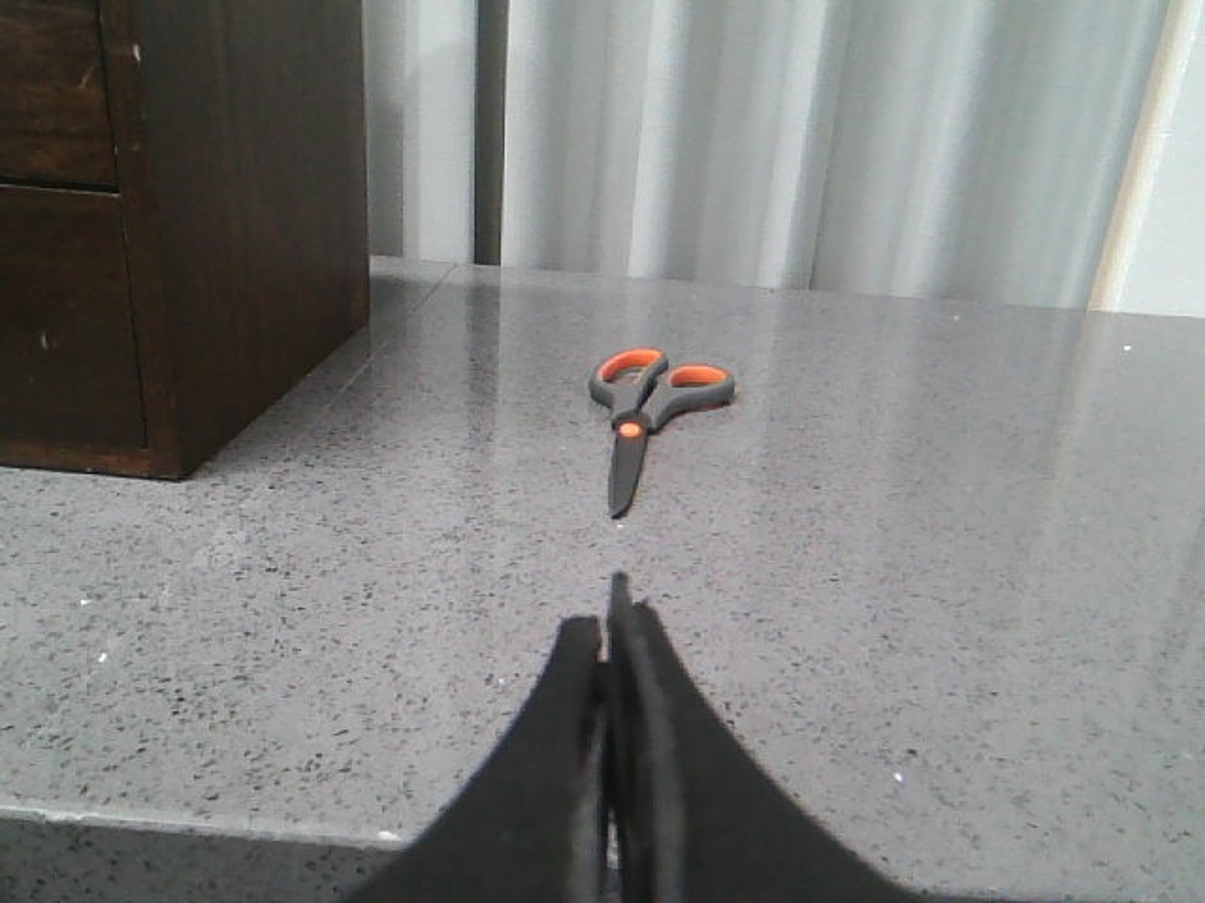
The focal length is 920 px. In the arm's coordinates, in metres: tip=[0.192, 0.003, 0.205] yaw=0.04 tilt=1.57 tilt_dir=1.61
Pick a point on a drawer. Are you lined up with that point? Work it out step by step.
Drawer: at (68, 358)
Spot straight below the gripper: below the image
Error right in the image: about -0.203 m
Error up in the image: about 0.242 m
Image right, in the arm's axes = (cos(yaw), sin(yaw)) = (cos(0.04), sin(0.04)) = (0.999, 0.040)
Image up, in the arm's axes = (-sin(yaw), cos(yaw)) = (-0.040, 0.999)
Move = error right * image right + error up * image up = -0.203 * (0.999, 0.040) + 0.242 * (-0.040, 0.999) = (-0.212, 0.234) m
New position = tip + move = (0.192, 0.003) + (-0.212, 0.234) = (-0.020, 0.237) m
Length of the move = sqrt((-0.212)^2 + 0.234^2) = 0.316 m
Lined up (within 0.02 m)? 0.316 >= 0.02, so no
